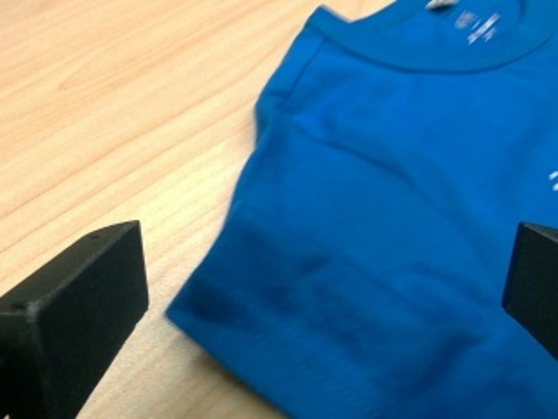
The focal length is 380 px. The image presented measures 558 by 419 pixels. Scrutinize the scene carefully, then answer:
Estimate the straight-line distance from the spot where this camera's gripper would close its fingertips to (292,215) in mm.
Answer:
23

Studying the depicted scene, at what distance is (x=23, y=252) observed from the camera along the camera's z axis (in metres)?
0.135

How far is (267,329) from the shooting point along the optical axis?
11.6 cm

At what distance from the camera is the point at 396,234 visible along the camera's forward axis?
0.130 metres

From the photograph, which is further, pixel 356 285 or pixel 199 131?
pixel 199 131

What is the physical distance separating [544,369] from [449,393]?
0.025 metres

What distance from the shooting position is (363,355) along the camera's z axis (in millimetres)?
110

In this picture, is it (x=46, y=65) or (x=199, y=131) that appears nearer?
(x=199, y=131)

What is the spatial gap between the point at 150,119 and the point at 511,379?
0.522 feet

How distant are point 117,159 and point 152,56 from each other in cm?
6.4

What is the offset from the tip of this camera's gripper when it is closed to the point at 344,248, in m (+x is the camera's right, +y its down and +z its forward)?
(0.009, 0.006, 0.013)

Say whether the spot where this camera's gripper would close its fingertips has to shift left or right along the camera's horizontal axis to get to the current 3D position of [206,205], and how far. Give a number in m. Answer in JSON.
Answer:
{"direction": "left", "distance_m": 0.040}

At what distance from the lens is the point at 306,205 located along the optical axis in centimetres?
13.6

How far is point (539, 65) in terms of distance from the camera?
0.174m

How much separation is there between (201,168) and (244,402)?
0.282 feet

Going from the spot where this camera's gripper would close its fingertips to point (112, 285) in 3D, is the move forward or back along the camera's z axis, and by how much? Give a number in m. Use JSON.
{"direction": "back", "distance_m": 0.041}

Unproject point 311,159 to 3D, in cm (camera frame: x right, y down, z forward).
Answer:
(1.3, -1.9, 14.7)

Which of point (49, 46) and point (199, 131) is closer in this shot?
point (199, 131)

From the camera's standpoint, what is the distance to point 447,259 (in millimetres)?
125

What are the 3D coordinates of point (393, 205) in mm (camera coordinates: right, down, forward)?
(42, -2, 136)

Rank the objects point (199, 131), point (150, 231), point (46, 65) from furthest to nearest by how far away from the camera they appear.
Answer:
point (46, 65)
point (199, 131)
point (150, 231)

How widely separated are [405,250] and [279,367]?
0.183 ft

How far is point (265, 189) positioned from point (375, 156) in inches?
1.79

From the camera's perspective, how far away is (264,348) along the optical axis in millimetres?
114

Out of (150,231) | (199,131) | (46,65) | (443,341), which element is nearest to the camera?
(443,341)

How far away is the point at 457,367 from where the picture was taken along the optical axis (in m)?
0.107

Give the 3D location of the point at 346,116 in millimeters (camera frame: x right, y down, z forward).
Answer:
(29, -39, 159)
